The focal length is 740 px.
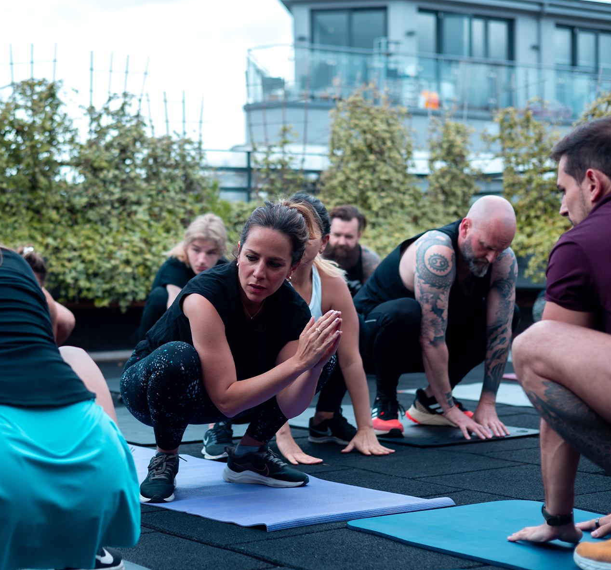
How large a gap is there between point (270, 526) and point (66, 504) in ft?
2.58

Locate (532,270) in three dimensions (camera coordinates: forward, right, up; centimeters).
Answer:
(780, 239, 16)

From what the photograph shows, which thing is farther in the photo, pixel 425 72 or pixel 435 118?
pixel 425 72

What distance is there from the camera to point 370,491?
7.81 ft

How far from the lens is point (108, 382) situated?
523 centimetres

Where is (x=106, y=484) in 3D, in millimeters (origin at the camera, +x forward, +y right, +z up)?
(1417, -385, -386)

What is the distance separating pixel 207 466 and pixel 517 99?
10.9 meters

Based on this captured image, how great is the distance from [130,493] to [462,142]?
773 cm

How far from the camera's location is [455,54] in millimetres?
15940

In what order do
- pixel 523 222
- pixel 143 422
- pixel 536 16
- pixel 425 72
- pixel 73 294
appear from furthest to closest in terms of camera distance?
1. pixel 536 16
2. pixel 425 72
3. pixel 523 222
4. pixel 73 294
5. pixel 143 422

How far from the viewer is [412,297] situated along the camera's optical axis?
361 cm

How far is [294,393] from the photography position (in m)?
2.40

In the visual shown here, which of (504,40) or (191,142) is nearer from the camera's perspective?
(191,142)

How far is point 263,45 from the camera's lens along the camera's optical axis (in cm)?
1099

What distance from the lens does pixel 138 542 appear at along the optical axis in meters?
1.92

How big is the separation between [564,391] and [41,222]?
18.9 ft

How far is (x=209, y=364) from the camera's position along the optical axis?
7.33 ft

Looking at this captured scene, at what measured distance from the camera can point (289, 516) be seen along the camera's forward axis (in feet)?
6.91

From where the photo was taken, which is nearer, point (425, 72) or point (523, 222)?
point (523, 222)

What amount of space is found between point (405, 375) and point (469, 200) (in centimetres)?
334

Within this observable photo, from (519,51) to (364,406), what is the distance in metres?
15.0

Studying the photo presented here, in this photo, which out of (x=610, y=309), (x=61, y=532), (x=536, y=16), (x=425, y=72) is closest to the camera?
(x=61, y=532)

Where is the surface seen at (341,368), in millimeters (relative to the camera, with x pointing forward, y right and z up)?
(3081, 152, -349)
